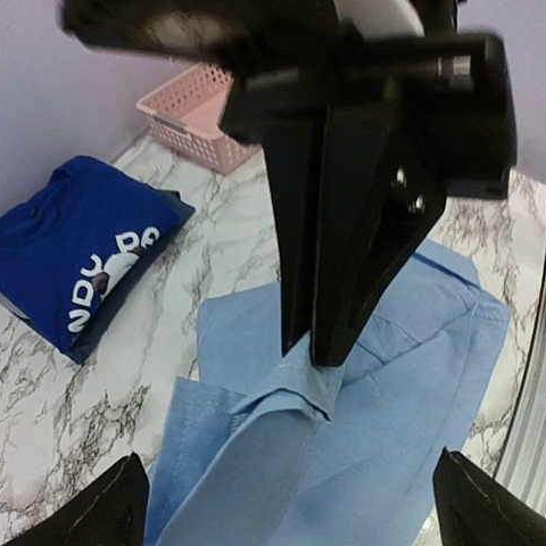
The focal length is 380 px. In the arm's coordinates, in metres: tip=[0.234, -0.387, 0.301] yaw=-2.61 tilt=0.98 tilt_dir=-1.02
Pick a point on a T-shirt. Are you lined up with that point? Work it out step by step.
T-shirt: at (58, 253)
Where the gripper would land if it went straight down: (304, 487)
Gap right in the image ~ -0.290 m
Gap up in the image ~ 0.245 m
Image right, in the arm's axes = (cos(yaw), sin(yaw)) = (cos(-2.61), sin(-2.61)) = (-0.862, -0.507)
Image up, in the arm's axes = (-sin(yaw), cos(yaw)) = (0.507, -0.862)
Move = gap right * image right + gap up * image up = -0.290 * (-0.862, -0.507) + 0.245 * (0.507, -0.862) = (0.374, -0.064) m
Goal = tip + move = (0.234, -0.387) + (0.374, -0.064) = (0.608, -0.451) m
Length of the move = sqrt(0.374**2 + (-0.064)**2) = 0.379 m
Lined up (within 0.02 m)? 0.379 >= 0.02, so no
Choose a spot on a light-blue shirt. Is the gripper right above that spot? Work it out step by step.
Light-blue shirt: at (286, 452)
Where the gripper would land if it went straight down: (304, 487)
Gap right in the image ~ -0.002 m
Gap up in the image ~ 0.010 m
Image right, in the arm's axes = (cos(yaw), sin(yaw)) = (cos(-2.61), sin(-2.61)) = (-0.862, -0.507)
Image up, in the arm's axes = (-sin(yaw), cos(yaw)) = (0.507, -0.862)
Move = gap right * image right + gap up * image up = -0.002 * (-0.862, -0.507) + 0.010 * (0.507, -0.862) = (0.007, -0.008) m
Goal = tip + move = (0.234, -0.387) + (0.007, -0.008) = (0.241, -0.395) m
Length of the move = sqrt(0.007**2 + (-0.008)**2) = 0.011 m
Lined up (within 0.02 m)? 0.011 < 0.02, so yes
